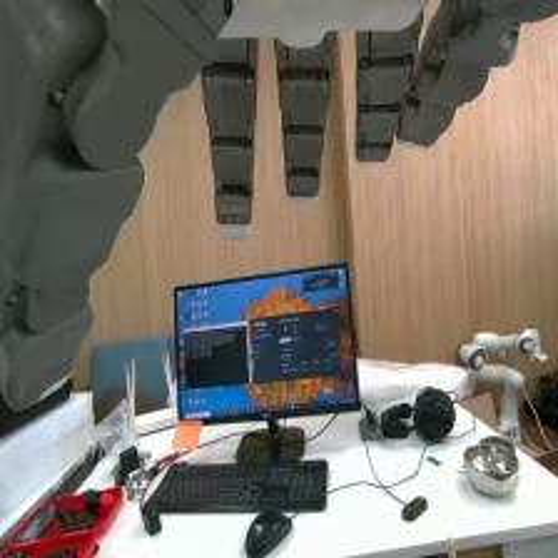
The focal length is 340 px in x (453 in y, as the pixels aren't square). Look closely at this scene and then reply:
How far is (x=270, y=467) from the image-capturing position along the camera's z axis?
910 millimetres

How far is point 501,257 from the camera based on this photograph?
2.688 meters

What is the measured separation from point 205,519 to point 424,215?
2287 millimetres

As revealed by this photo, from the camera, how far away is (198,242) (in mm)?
2669

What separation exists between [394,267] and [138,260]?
195.0 centimetres

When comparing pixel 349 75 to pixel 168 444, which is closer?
pixel 168 444

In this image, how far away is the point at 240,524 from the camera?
751mm

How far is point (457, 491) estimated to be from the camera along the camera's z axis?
2.478ft

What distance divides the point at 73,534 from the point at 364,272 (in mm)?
2121

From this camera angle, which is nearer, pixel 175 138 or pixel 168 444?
pixel 168 444

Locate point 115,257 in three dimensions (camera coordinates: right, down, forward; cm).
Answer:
(-128.5, -11.5, 261.8)

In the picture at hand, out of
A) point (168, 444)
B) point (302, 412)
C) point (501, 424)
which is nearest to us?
point (302, 412)

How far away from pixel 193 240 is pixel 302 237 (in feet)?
2.815

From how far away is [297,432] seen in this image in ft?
3.518

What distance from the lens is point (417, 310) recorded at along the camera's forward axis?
2543 millimetres

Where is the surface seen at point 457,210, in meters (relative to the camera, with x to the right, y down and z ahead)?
(1.323, -0.384, 2.575)

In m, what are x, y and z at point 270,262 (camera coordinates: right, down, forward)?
(-0.097, -0.088, 2.699)

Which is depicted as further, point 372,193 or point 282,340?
point 372,193

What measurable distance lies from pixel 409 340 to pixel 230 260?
1.439 meters

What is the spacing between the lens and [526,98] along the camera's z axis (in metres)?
2.705

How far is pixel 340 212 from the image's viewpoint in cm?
269.8

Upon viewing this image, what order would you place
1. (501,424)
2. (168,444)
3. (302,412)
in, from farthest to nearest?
(501,424)
(168,444)
(302,412)

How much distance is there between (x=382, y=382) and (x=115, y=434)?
845 millimetres
